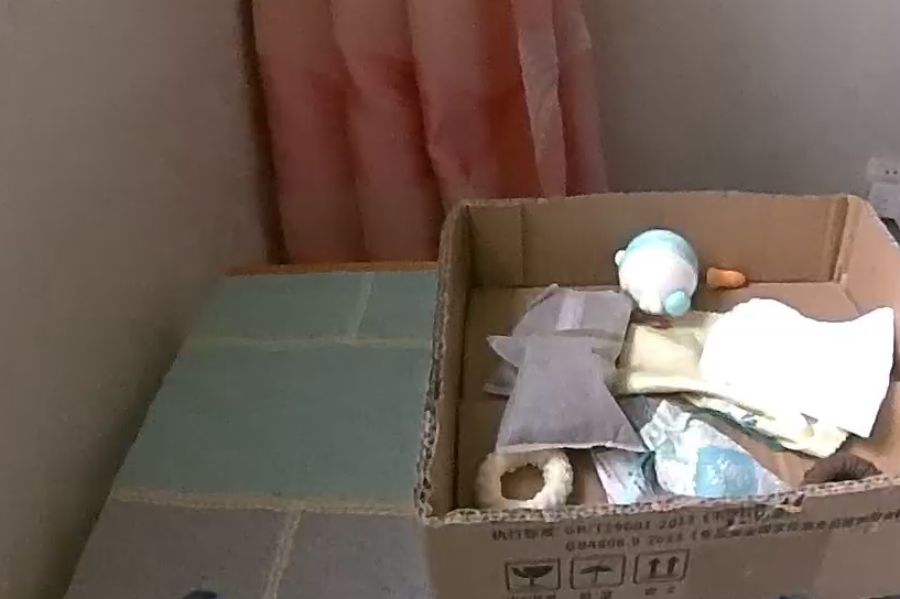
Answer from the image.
The answer for where the white folded cloth located at (801, 350) is vertically in the image relative to the open cardboard box located at (729, 558) is up.
depth from camera, the open cardboard box located at (729, 558) vs the round pale-blue plush toy: closer
The horizontal direction the round pale-blue plush toy must move in the image to reach the white folded cloth located at (801, 350) is right.
